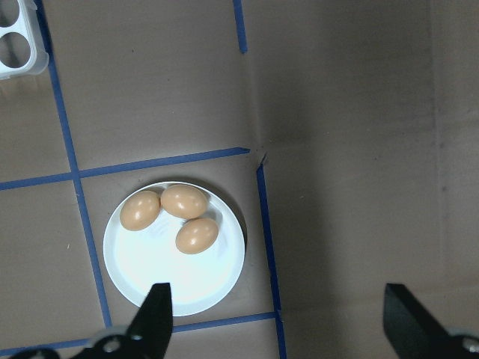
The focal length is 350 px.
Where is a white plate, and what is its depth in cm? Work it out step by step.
Position in the image: (144, 258)
Edges: (105, 229), (241, 265)
Size in the image = √((241 − 105)² + (265 − 229)²) = 141 px
Real size ≈ 18.4 cm
Distance from the camera = focal length × real size ÷ size in the image = 350 × 18.4 ÷ 141 = 45.7 cm
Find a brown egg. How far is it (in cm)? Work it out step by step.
Position in the image: (183, 201)
Edges: (161, 193), (205, 208)
Size in the image = √((205 − 161)² + (208 − 193)²) = 46 px
Real size ≈ 5.7 cm
Distance from the camera = focal length × real size ÷ size in the image = 350 × 5.7 ÷ 46 = 43.4 cm
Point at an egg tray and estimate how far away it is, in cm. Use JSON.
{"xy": [22, 48], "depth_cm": 41.9}
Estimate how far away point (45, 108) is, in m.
0.438
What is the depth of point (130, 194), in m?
0.456
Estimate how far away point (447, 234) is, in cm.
47.1
